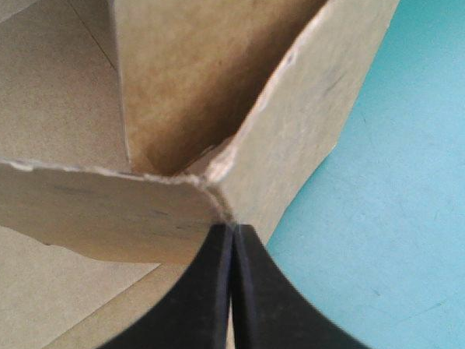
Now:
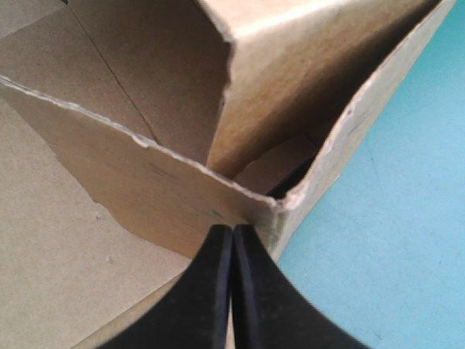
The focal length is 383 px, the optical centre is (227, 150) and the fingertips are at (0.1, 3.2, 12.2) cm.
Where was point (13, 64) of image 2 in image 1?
[8, 50]
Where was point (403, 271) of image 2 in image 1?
[399, 228]
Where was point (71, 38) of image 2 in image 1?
[63, 22]
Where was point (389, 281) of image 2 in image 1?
[385, 239]
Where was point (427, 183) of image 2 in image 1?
[420, 140]
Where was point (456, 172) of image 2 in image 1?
[450, 126]
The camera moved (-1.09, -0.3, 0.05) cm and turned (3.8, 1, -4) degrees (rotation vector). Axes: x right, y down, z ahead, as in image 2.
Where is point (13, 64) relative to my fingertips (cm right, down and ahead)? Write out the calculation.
Same point in image 1: (8, 50)
Lens distortion: small
Corrected for the turn = (8, 50) rotated by (-3.8, -1, 4) degrees = (9, 61)
Parallax in x = 9 - 13 = -4 px, too small to triangulate
Estimated depth: about 30.6 cm
Right of the camera: about -16.9 cm
Down from the camera: about -6.8 cm
Offset = (right, down, depth) - fingertips = (-16.9, -6.8, 30.6) - (0.1, 3.2, 12.2) = (-17.0, -10.0, 18.4) cm
Is that point where the fingertips would close? no
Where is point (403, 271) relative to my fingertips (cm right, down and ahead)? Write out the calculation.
Same point in image 1: (399, 228)
Lens distortion: small
Corrected for the turn = (399, 228) rotated by (-3.8, -1, 4) degrees = (387, 266)
Parallax in x = 387 - 403 = -16 px
Pixels from centre = 387 - 227 = 160 px
Depth = (focal length * move right - pixels from centre * move ahead) / parallax = (383 * (-1.09) - 160 * 0.05) / (-16) = (-417.47 - 8) / (-16) = -425.47 / (-16) = 26.6 cm
Right of the camera: about 12.1 cm
Down from the camera: about 8.3 cm
Offset = (right, down, depth) - fingertips = (12.1, 8.3, 26.6) - (0.1, 3.2, 12.2) = (12.0, 5.1, 14.4) cm
Is that point where the fingertips would close? no
